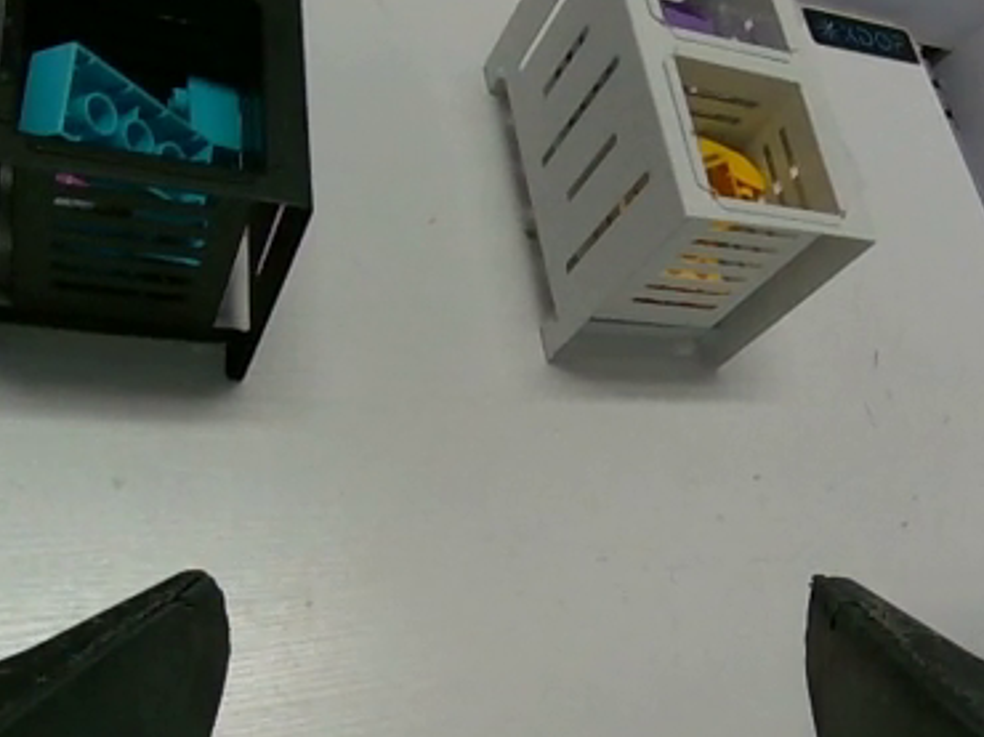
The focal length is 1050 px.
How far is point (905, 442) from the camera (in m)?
0.62
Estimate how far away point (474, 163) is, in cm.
56.0
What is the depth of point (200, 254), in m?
0.38
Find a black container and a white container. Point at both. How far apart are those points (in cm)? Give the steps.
Black container: at (192, 256), depth ~ 37.8 cm
White container: at (655, 33), depth ~ 45.9 cm
Offset across the image ~ 21.1 cm
Depth offset = 45.9 - 37.8 = 8.1 cm
Total distance = sqrt(offset across the image**2 + depth offset**2) = sqrt(21.1**2 + 8.1**2) = 22.6 cm
